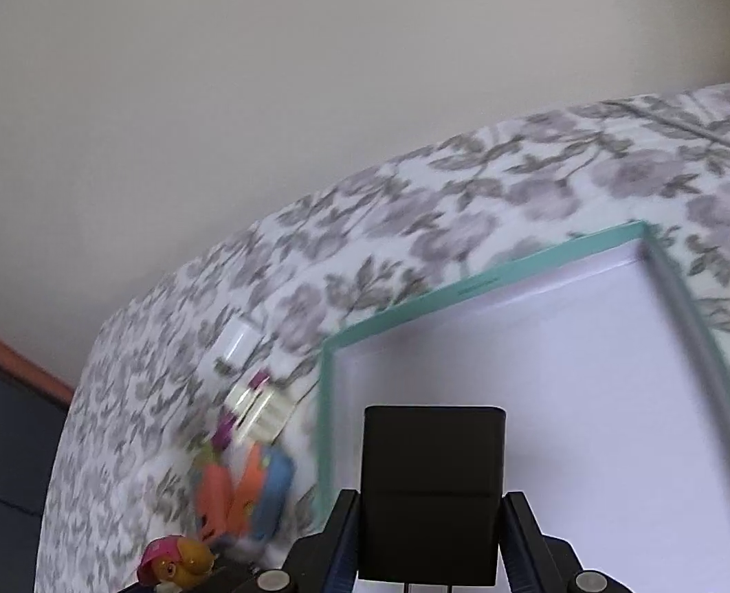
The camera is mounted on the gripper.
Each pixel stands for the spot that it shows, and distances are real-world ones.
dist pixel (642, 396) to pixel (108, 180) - 0.727 metres
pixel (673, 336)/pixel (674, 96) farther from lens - pixel (674, 96)
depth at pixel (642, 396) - 0.180 metres
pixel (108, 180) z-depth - 0.576 metres
